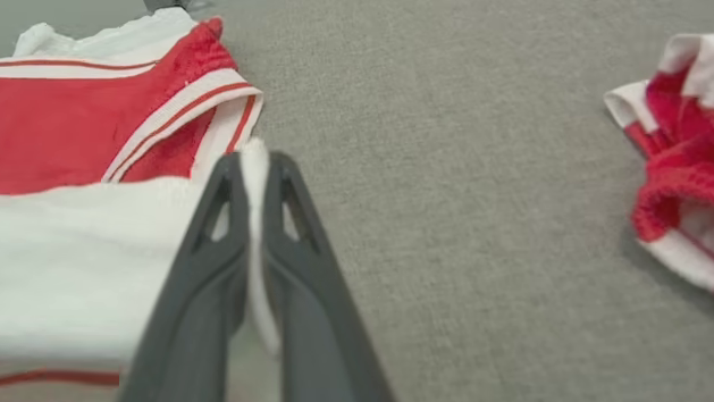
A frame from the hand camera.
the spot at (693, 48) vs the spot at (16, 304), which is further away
The spot at (693, 48).
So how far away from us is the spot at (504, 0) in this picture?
29.9 cm.
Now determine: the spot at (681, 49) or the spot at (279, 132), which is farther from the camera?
The spot at (279, 132).
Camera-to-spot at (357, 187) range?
20.9 cm.
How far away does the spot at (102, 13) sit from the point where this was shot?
62.4 cm.
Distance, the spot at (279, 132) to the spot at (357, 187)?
4.9 cm.
